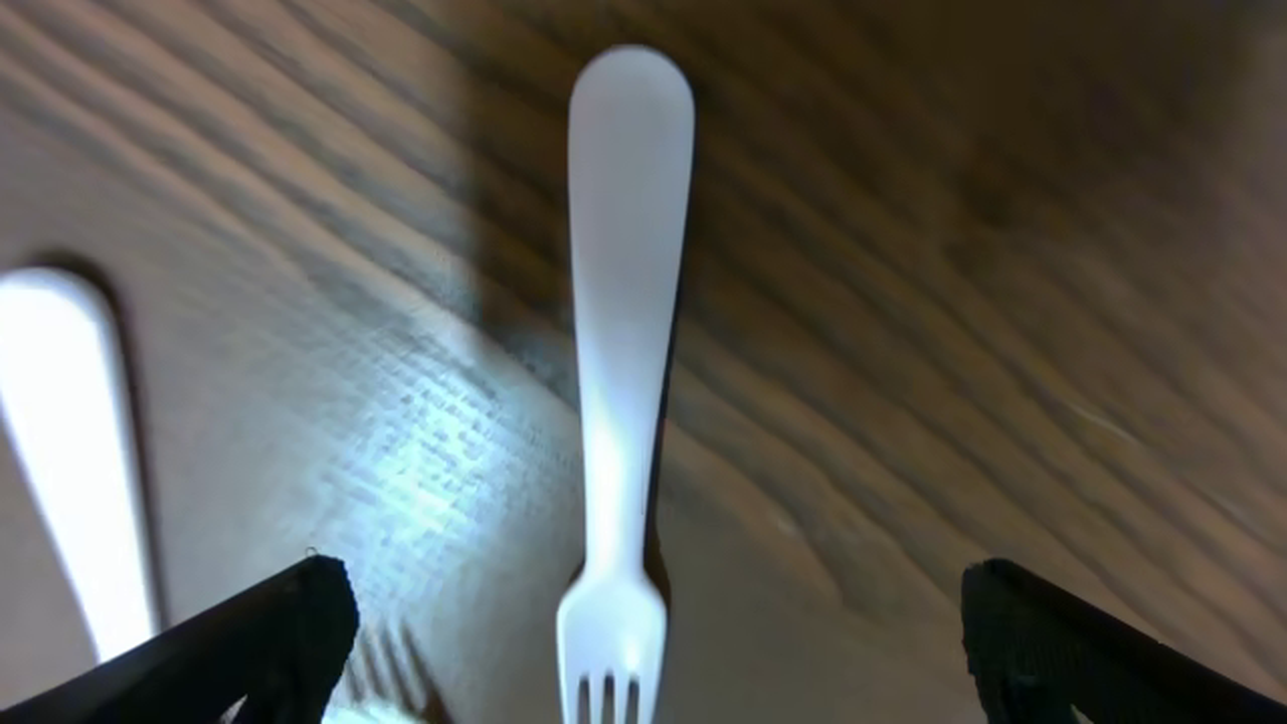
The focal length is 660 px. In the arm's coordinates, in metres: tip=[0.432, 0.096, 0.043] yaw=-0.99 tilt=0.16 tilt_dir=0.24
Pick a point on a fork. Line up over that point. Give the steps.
Fork: at (632, 97)
Going straight down, the gripper lands at: (632, 445)
Error right in the image ~ 0.000 m
Error up in the image ~ 0.071 m
Image right, in the arm's axes = (cos(yaw), sin(yaw)) = (cos(-0.99), sin(-0.99)) = (0.549, -0.836)
Image up, in the arm's axes = (-sin(yaw), cos(yaw)) = (0.836, 0.549)
Move = error right * image right + error up * image up = 0.000 * (0.549, -0.836) + 0.071 * (0.836, 0.549) = (0.059, 0.039) m
Goal = tip + move = (0.432, 0.096) + (0.059, 0.039) = (0.491, 0.135) m
Length of the move = sqrt(0.059**2 + 0.039**2) = 0.071 m
Lined up before the move (within 0.02 m)? 0.071 >= 0.02, so no
